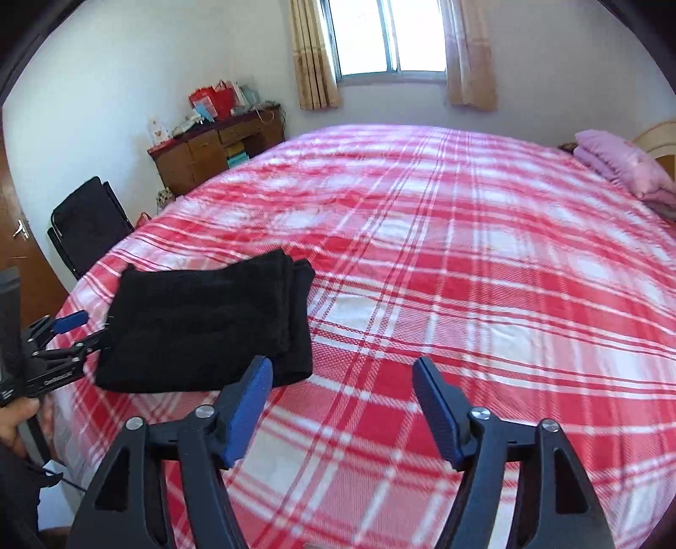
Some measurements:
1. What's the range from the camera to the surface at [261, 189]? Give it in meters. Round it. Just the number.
0.57
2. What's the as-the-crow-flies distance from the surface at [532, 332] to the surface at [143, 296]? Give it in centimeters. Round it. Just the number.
45
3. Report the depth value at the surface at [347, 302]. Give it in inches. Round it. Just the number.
11
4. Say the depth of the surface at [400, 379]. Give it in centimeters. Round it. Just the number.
20
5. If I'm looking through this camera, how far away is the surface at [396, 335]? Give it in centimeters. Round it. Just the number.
23
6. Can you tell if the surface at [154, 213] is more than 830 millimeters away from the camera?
Yes.
